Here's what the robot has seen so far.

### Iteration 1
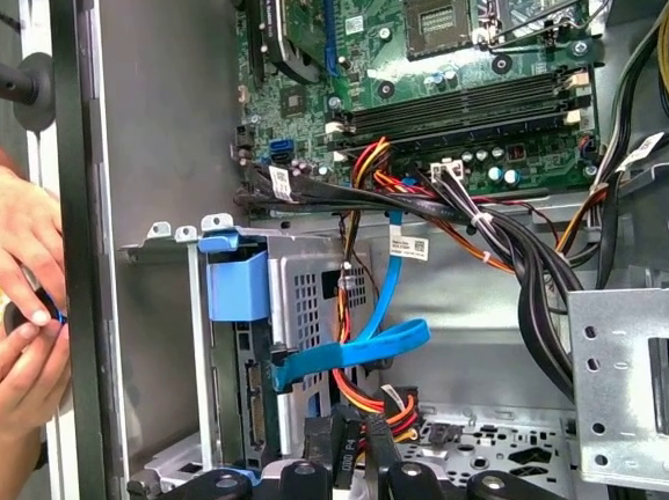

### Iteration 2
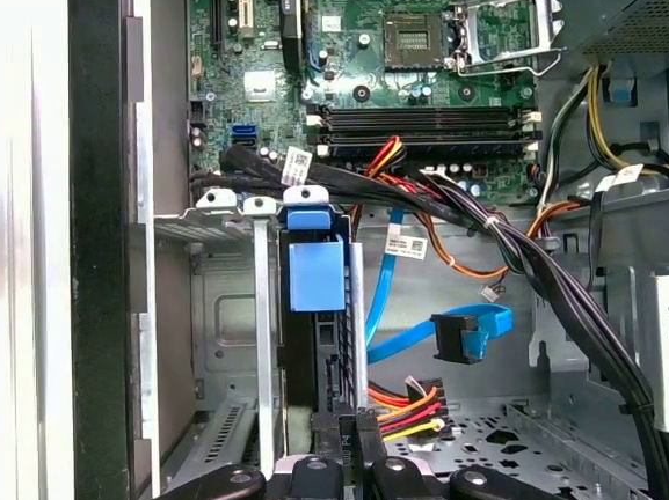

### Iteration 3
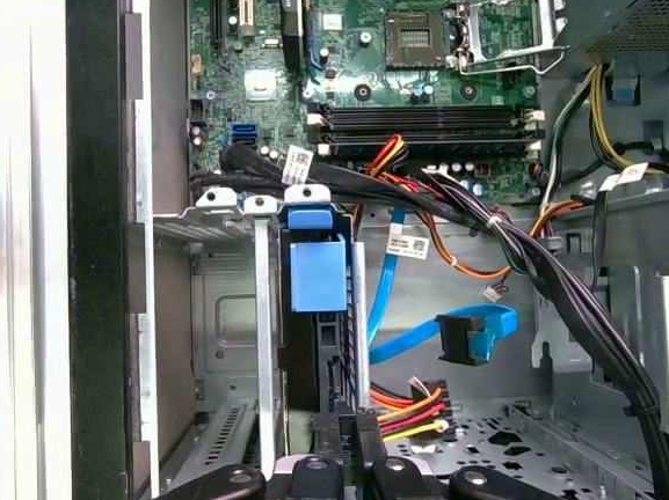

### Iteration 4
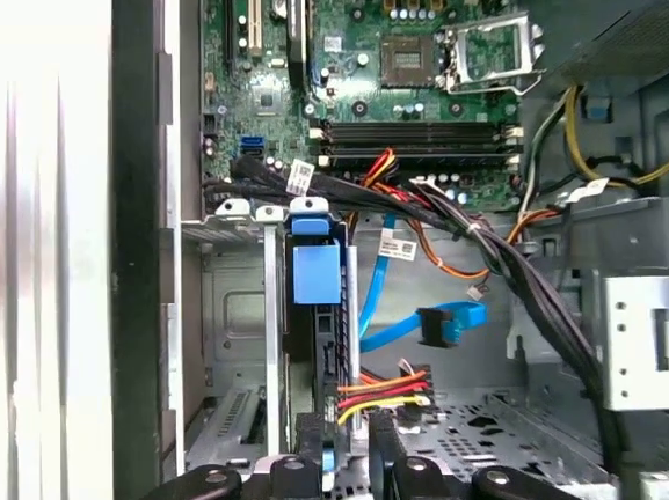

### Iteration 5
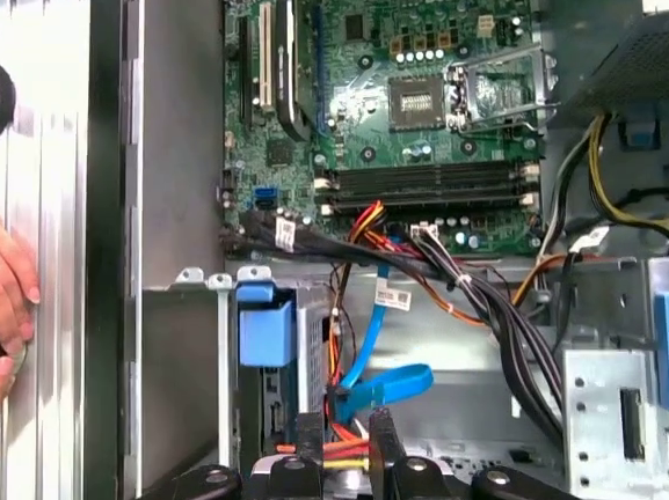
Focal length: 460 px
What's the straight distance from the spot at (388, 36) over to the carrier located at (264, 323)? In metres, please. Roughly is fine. That's roughly 0.26 m.
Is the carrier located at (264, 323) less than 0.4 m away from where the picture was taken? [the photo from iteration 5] yep
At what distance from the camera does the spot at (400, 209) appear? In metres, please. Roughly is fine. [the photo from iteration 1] Depth: 0.26 m.
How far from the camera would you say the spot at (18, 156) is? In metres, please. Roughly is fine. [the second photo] Approximately 0.32 m.
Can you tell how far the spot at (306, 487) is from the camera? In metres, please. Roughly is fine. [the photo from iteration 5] Around 0.10 m.
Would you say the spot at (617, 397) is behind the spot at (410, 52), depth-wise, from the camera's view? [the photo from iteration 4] nope
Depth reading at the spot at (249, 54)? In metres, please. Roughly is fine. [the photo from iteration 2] The camera is 0.32 m from the spot at (249, 54).
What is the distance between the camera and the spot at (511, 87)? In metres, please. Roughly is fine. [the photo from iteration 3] I'd say 0.33 m.
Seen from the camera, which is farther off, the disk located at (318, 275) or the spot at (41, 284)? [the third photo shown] The spot at (41, 284) is further.
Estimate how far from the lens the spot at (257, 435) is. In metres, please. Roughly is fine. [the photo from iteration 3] The depth is 0.26 m.
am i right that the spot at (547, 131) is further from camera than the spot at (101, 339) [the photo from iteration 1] yep
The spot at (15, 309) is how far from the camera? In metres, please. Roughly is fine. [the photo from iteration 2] Estimated at 0.32 m.
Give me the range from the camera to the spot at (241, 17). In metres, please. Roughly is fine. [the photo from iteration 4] It's roughly 0.34 m from the lens.
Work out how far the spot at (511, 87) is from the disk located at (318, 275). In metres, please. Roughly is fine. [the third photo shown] Roughly 0.24 m in a straight line.
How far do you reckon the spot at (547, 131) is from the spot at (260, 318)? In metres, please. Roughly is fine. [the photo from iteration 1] Close to 0.20 m.
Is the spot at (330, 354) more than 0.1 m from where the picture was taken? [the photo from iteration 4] yep
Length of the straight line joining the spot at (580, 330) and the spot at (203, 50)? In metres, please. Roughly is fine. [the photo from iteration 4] Straight line: 0.32 m.
